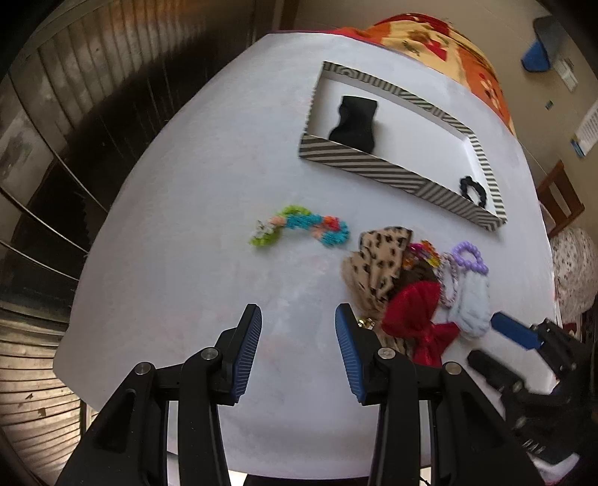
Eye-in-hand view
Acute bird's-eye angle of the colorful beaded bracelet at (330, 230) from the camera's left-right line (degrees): 5
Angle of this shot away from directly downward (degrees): 23
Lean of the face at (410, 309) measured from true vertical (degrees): 75
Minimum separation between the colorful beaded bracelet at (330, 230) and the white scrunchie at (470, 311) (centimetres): 12.9
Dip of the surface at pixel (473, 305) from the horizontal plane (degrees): 16
